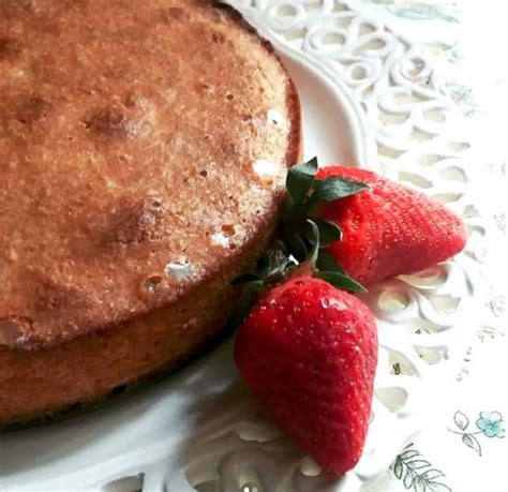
Q: The red strawberry located at column 312, row 367 — depth in metres?
A: About 0.34 meters
Q: Q: distance between the strawberry green leaf located at column 333, row 190 and the red strawberry located at column 312, row 367 in metres?
A: About 0.06 meters
Q: The strawberry green leaf located at column 333, row 190 is how far from the camera in metres?
A: About 0.37 meters
Q: depth from camera for the surface at column 296, row 400
Use metres.
A: About 0.34 meters
